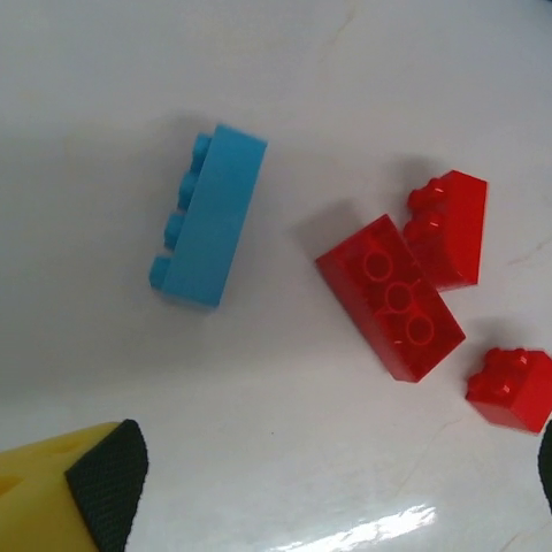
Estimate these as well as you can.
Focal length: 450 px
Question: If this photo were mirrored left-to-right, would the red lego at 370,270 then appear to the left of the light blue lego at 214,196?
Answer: Yes

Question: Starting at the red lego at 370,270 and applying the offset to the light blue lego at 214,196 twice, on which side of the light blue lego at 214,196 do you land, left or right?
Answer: Left

